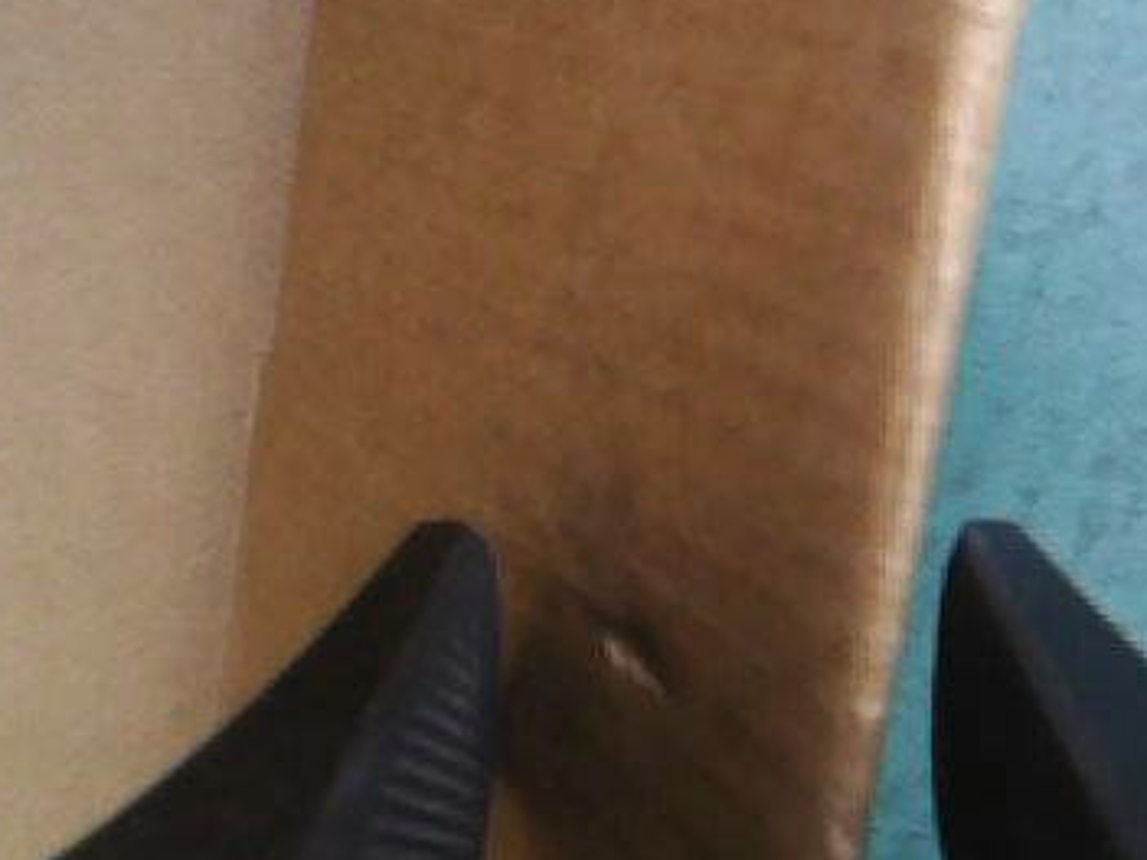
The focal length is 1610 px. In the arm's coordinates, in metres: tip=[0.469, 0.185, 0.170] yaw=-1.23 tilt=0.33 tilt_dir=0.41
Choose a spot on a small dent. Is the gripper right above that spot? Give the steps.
Small dent: pixel (622, 655)
Going straight down, the gripper lands at: (708, 640)
Error right in the image ≈ -0.006 m
Error up in the image ≈ 0.000 m
Image right, in the arm's axes = (cos(yaw), sin(yaw)) = (cos(-1.23), sin(-1.23)) = (0.334, -0.942)
Image up, in the arm's axes = (-sin(yaw), cos(yaw)) = (0.942, 0.334)
Move = error right · image right + error up · image up = -0.006 · (0.334, -0.942) + 0.000 · (0.942, 0.334) = (-0.002, 0.006) m
Target = tip + move = (0.469, 0.185) + (-0.002, 0.006) = (0.467, 0.191) m
Distance to move = √((-0.002)² + 0.006²) = 0.006 m
Lined up (within 0.02 m)? 0.006 < 0.02, so yes
